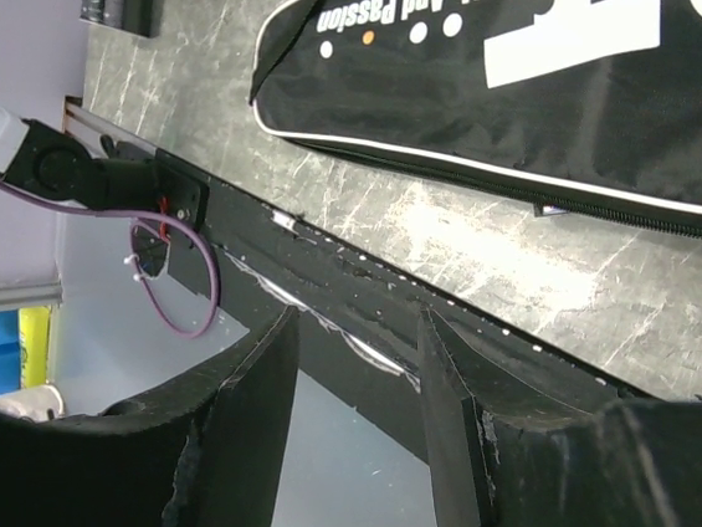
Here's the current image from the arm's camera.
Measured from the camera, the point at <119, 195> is 505 millimeters away.
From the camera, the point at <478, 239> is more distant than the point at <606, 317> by 48 millimeters.
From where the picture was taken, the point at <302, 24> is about 351 millimeters away.
